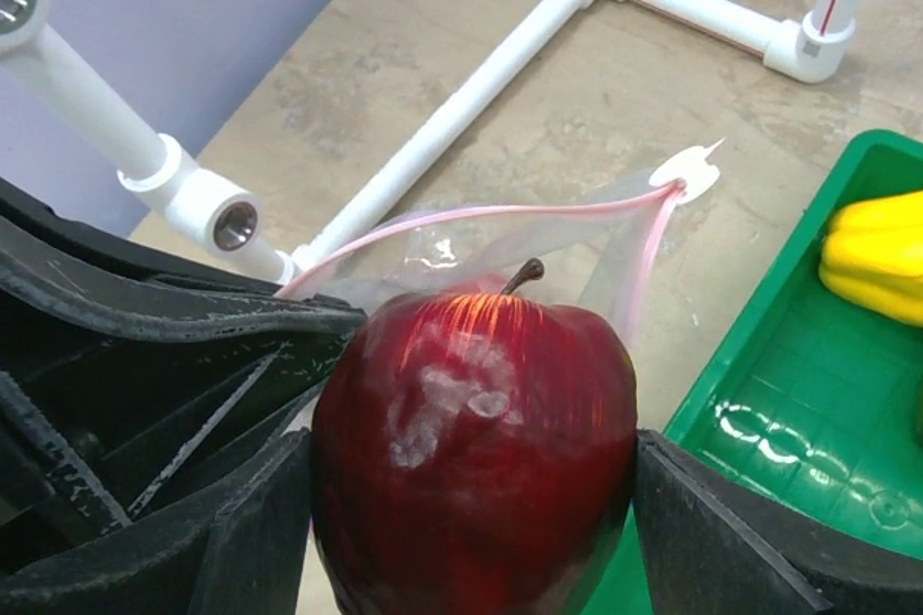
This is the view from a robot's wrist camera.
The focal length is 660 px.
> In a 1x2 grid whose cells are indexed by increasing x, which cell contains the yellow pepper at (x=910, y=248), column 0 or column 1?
column 1
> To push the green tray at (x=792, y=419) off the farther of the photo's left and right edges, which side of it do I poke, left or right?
right
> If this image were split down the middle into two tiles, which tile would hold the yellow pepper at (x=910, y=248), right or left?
right
